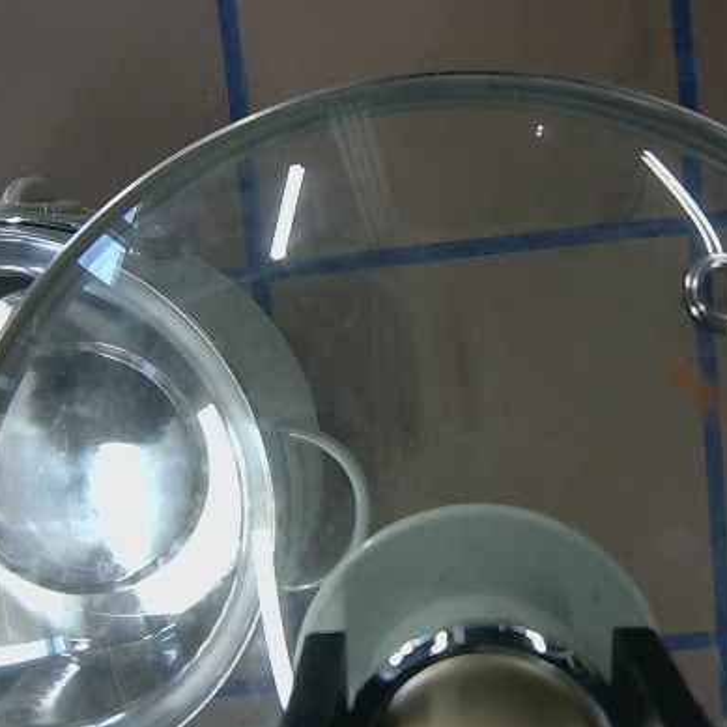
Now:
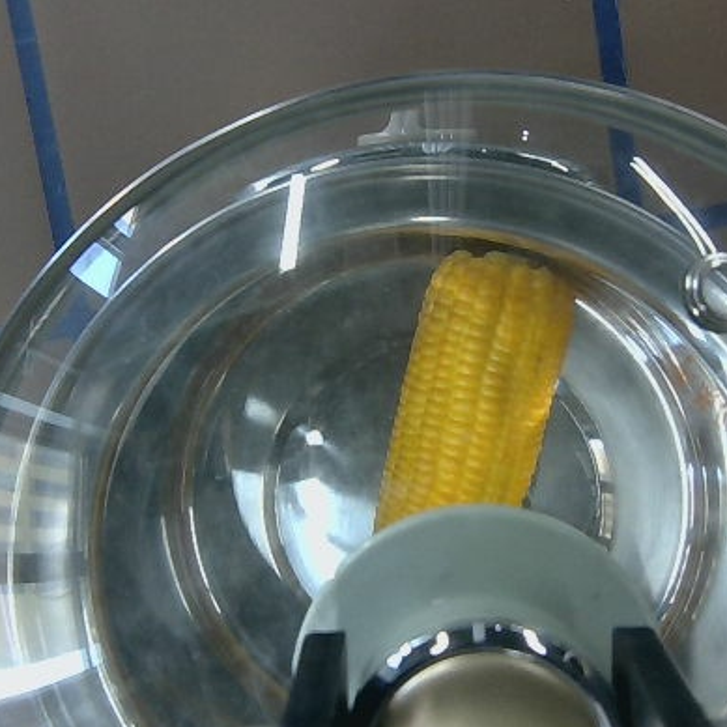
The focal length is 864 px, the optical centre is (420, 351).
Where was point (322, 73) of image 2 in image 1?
[26, 140]
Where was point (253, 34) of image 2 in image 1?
out of view
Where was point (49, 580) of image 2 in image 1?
out of view
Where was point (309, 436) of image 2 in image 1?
out of view
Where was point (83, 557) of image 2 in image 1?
out of view
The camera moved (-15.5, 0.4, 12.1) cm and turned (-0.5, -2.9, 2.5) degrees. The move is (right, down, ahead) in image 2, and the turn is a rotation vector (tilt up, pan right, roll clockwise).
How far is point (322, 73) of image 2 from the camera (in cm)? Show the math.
Match in image 1: (26, 140)
Lens distortion: small
Corrected for the turn = (26, 140) rotated by (0.5, 2.9, -2.5) degrees = (68, 153)
Parallax in x = 68 - 322 = -254 px
Pixels from centre = 68 - 420 = -352 px
Depth = (focal length * move right - pixels from centre * move ahead) / parallax = (864 * (-15.5) - (-352) * 12.1) / (-254) = (-13392 - (-4259.2)) / (-254) = -9132.8 / (-254) = 36.0 cm
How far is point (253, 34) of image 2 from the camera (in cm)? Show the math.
Match in image 1: out of view, so can't triangulate
Depth by eye ≈ 35.8 cm
